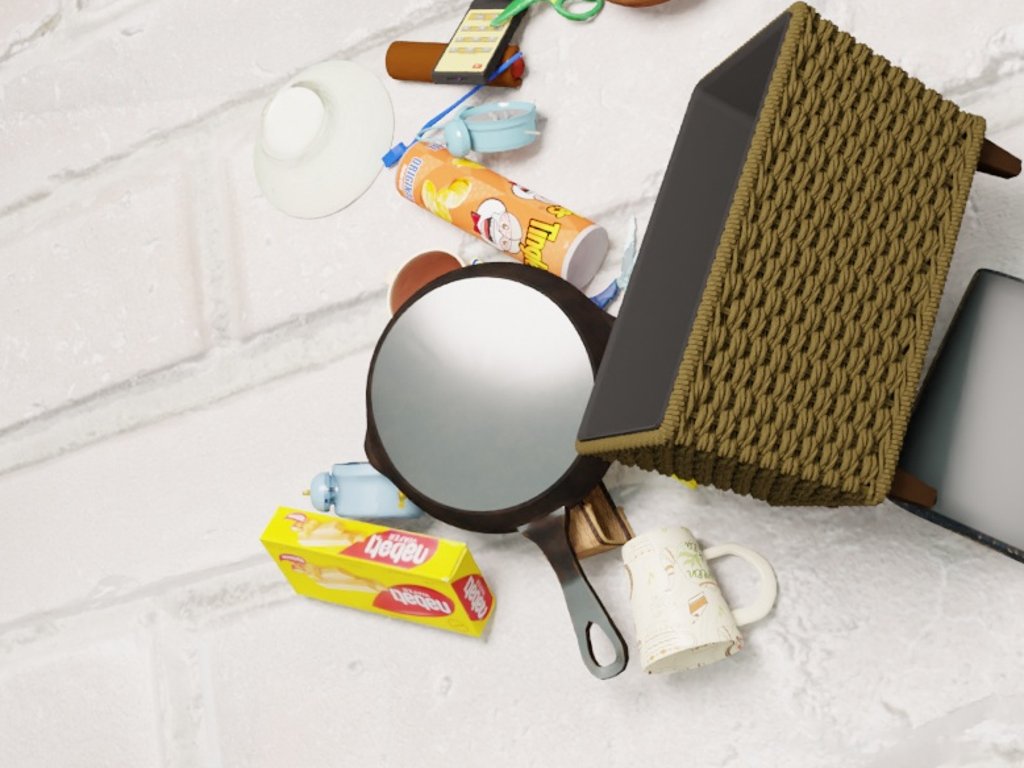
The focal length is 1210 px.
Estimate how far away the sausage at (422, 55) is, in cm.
120.5
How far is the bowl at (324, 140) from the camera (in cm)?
125.9
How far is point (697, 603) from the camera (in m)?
0.917
